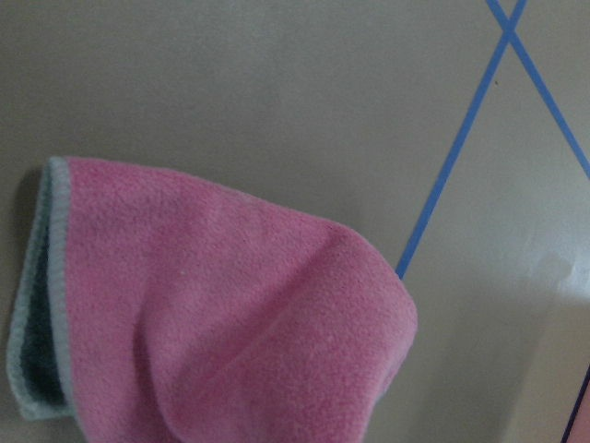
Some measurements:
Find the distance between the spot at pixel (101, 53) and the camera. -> 0.169 m
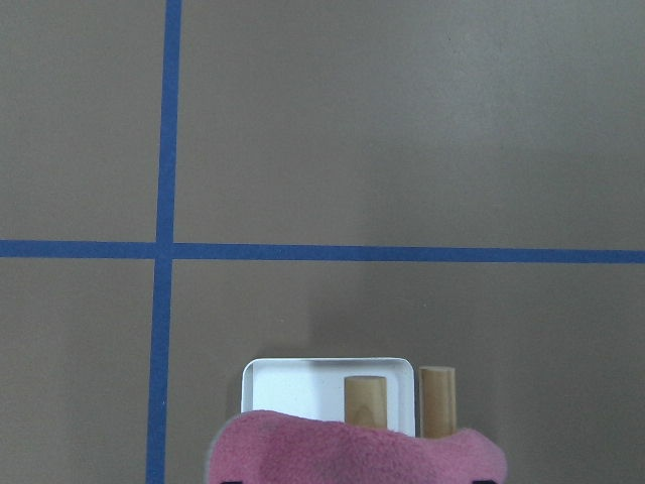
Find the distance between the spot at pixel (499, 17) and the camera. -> 0.370 m
